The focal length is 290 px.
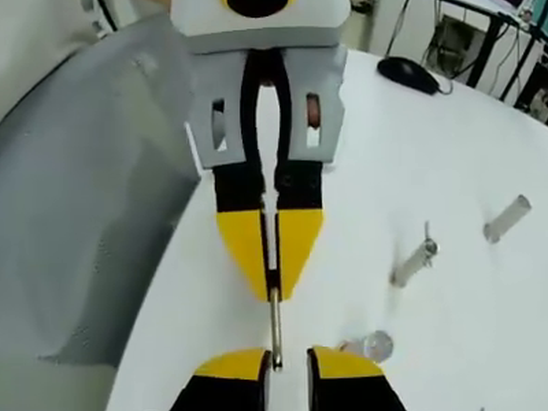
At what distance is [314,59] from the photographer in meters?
0.126

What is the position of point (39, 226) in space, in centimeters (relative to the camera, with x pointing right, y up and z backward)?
(-19.0, -1.4, -17.8)

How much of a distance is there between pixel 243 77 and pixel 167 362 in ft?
0.660

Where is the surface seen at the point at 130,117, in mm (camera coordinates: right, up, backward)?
(-137, 86, -247)

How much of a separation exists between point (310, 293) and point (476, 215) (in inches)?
8.43

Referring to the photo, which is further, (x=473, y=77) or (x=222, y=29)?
(x=473, y=77)

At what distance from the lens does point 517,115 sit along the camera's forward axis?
41.7 cm

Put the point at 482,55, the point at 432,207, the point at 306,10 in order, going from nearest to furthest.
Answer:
1. the point at 306,10
2. the point at 432,207
3. the point at 482,55

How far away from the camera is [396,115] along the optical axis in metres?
0.366

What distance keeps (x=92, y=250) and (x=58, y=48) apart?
7.25 inches

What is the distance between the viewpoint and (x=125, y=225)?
257 mm

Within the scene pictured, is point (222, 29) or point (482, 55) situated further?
point (482, 55)

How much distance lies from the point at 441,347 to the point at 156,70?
1.217 ft

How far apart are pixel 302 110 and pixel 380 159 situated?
0.214 m

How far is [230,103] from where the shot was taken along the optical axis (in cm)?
13.2

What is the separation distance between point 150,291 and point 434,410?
25.7 centimetres

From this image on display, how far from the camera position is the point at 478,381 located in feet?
0.563

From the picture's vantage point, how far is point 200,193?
27.9 centimetres

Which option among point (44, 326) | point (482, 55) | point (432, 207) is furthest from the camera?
point (482, 55)

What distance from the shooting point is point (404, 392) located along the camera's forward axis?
0.175 meters

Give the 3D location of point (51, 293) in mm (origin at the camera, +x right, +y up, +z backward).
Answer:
(-193, -73, -188)

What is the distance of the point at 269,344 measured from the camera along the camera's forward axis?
0.658ft

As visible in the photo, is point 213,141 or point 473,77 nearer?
point 213,141
